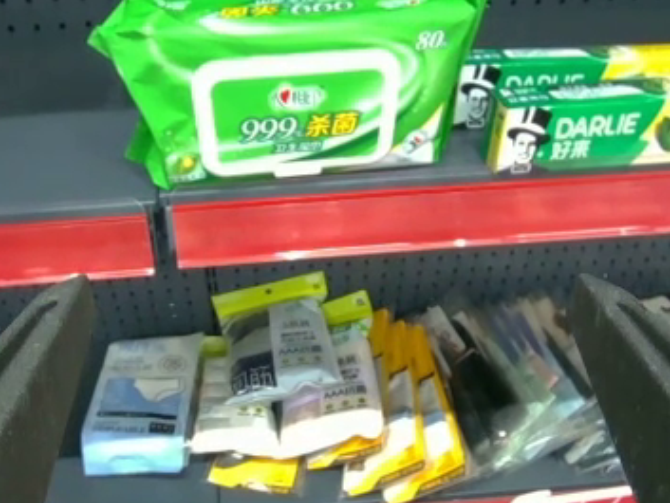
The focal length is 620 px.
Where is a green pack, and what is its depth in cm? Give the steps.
Position in the image: (289, 74)
Edge pixels: (129, 91), (459, 68)
Size in the image = √((459 − 129)² + (91 − 68)²) = 331 px
Actual size ≈ 18.1 cm
Distance from the camera = focal length × actual size / size in the image = 620 × 18.1 / 331 = 33.9 cm
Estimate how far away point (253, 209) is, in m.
0.38
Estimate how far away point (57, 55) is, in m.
0.55
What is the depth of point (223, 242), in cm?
38.3
